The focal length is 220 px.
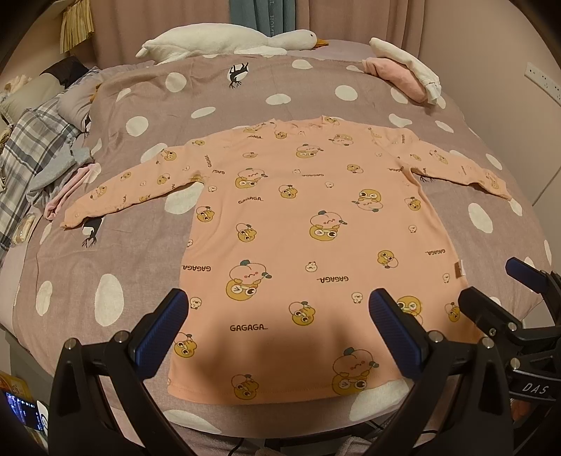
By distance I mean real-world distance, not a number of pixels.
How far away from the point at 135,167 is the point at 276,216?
33.1 centimetres

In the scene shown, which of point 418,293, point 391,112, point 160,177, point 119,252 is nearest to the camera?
point 418,293

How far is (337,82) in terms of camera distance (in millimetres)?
525

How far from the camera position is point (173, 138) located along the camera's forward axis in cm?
41.8

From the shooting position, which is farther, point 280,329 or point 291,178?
point 291,178

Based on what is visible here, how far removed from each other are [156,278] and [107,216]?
187 mm

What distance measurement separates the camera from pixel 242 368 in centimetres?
16.6

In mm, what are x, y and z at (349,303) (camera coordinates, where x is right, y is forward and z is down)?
(69, 203, 75)

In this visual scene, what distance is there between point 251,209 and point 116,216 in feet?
0.79

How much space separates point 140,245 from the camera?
0.825 feet

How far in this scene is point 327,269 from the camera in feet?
0.74

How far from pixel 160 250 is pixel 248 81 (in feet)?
1.78

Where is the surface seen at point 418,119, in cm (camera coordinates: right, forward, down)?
(39.8, 47.0, -32.0)

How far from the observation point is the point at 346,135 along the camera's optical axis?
0.39m

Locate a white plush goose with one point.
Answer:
[228, 40]

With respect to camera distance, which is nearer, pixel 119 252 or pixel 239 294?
pixel 239 294

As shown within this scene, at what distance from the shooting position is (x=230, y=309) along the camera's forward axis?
0.20m

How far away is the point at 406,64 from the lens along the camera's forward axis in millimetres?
440

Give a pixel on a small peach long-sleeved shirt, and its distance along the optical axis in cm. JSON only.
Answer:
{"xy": [309, 218], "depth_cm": 26.9}
